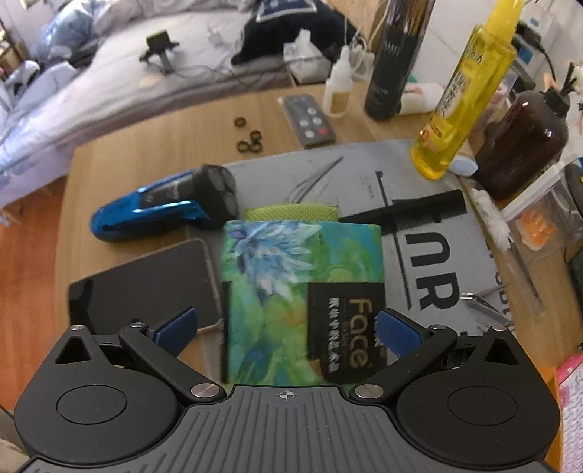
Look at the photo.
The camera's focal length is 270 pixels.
**What depth would a depth sensor at the camera report for the grey desk mat at (452, 236)? A rough figure will do.**
About 27 centimetres from the camera.

**Locate the black phone and estimate the distance from the camera (cm).**
(142, 287), 25 centimetres

